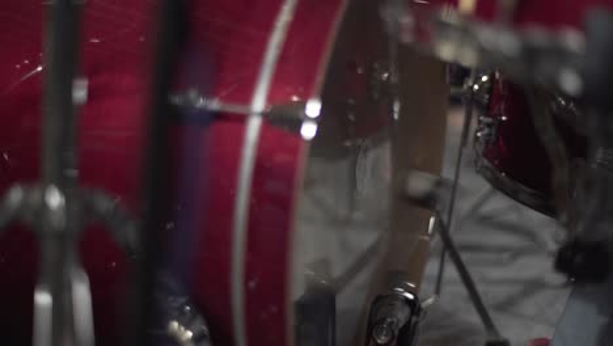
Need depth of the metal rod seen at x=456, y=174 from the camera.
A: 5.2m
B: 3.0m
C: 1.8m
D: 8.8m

C

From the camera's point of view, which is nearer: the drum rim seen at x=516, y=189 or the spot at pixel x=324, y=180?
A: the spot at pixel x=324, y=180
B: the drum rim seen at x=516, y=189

A

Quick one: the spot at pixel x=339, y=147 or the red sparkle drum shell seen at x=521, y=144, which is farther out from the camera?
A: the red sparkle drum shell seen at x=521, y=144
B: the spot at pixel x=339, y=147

A

